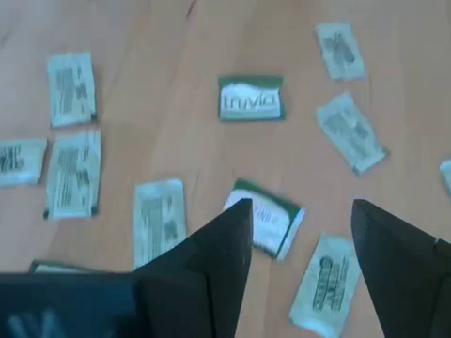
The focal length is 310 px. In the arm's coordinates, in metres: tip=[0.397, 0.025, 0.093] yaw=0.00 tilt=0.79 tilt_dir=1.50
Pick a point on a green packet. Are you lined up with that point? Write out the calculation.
Green packet: at (251, 99)
Spot straight below the gripper: (275, 259)
Offset right in the picture ≈ -0.019 m
Offset up in the picture ≈ 0.119 m
Picture right, in the arm's axes = (cos(yaw), sin(yaw)) = (cos(0.00), sin(0.00)) = (1.000, 0.000)
Picture up, in the arm's axes = (-sin(yaw), cos(yaw)) = (0.000, 1.000)
Move = offset right × picture right + offset up × picture up = -0.019 × (1.000, 0.000) + 0.119 × (0.000, 1.000) = (-0.019, 0.119) m
Goal = tip + move = (0.397, 0.025) + (-0.019, 0.119) = (0.378, 0.144) m
Distance to move = √((-0.019)² + 0.119²) = 0.121 m
Lined up (within 0.02 m)? 0.121 ≥ 0.02, so no
